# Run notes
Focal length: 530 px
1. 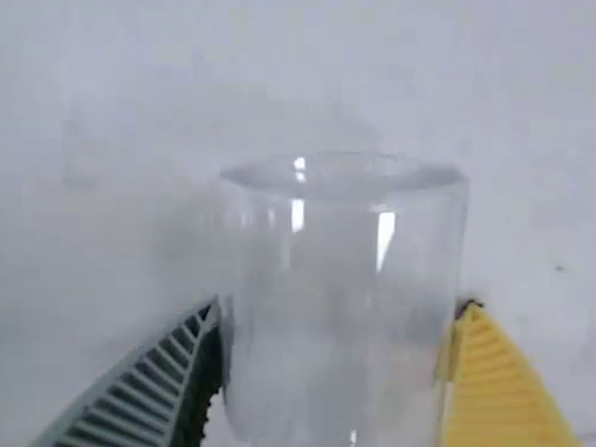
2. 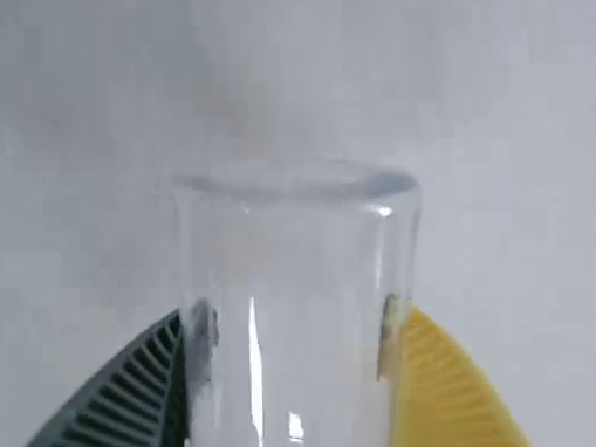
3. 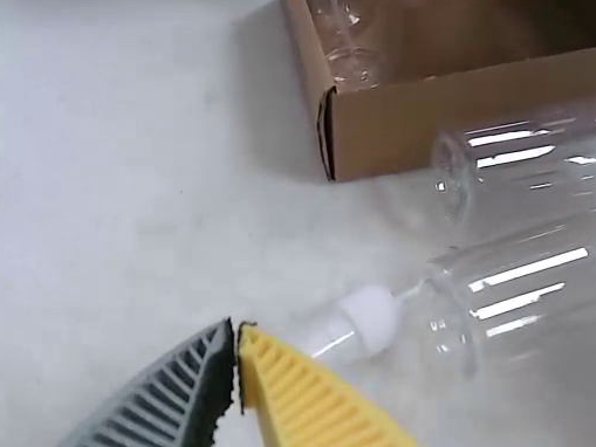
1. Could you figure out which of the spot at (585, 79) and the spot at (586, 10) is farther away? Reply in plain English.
My answer is the spot at (586, 10).
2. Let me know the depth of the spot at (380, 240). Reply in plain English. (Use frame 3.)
Close to 257 millimetres.
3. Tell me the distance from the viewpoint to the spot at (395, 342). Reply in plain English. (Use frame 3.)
Around 228 millimetres.
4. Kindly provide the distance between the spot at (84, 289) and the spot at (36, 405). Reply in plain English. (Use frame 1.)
Estimated: 43 millimetres.
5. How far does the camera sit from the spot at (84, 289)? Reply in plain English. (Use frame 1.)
I'd estimate 150 millimetres.
